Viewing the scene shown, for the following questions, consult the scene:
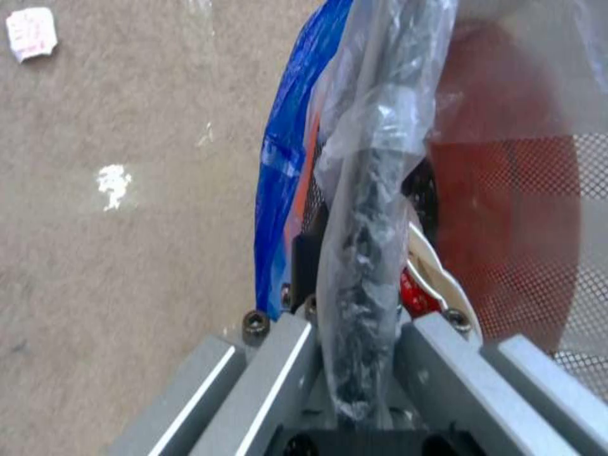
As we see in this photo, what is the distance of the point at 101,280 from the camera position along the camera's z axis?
1.249 feet

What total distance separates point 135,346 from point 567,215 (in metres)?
0.438

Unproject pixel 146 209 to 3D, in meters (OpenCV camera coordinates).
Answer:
(-0.206, -0.016, 0.403)

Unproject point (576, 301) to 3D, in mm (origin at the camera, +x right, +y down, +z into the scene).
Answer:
(163, 34, 183)

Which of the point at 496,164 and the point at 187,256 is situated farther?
the point at 187,256

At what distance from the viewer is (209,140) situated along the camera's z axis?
0.435 m

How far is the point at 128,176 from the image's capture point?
0.400 meters

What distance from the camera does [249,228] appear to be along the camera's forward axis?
0.441m

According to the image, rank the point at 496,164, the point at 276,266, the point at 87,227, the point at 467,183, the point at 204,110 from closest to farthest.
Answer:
the point at 276,266 < the point at 496,164 < the point at 467,183 < the point at 87,227 < the point at 204,110

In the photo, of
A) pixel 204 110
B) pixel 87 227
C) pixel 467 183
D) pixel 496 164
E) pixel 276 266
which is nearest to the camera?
pixel 276 266

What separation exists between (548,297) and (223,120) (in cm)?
39.6

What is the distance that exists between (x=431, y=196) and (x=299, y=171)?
171 mm

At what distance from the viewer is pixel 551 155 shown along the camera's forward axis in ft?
0.627

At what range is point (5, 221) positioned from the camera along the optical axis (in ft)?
1.171

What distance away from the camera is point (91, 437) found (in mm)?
363

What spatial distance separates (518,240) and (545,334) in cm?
5.0

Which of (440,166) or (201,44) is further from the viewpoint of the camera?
(201,44)

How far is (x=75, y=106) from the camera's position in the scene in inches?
15.30

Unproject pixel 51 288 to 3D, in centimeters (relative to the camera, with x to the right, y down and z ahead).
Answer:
(-30.1, 5.5, 36.5)

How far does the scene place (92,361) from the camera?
0.370 m

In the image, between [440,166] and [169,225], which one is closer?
[440,166]

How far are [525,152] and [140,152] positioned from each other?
16.44 inches

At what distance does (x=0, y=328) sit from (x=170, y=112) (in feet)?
0.888
